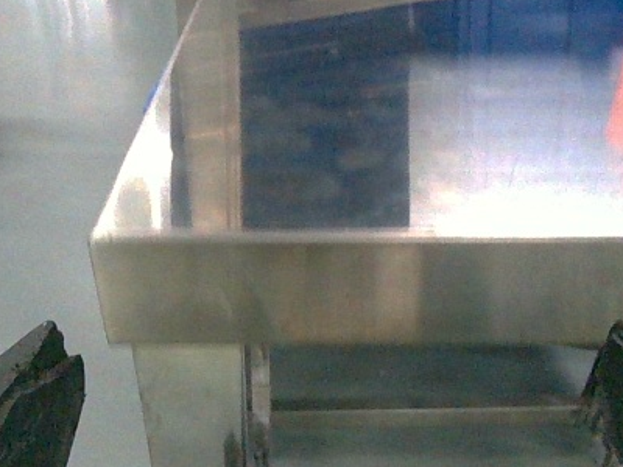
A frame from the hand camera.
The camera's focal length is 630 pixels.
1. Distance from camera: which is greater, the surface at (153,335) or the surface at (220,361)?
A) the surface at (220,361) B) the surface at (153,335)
A
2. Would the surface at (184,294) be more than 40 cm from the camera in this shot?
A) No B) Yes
A
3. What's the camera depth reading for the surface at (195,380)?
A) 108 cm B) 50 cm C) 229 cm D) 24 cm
D
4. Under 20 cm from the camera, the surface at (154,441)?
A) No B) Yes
A
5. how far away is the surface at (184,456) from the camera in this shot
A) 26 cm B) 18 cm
A
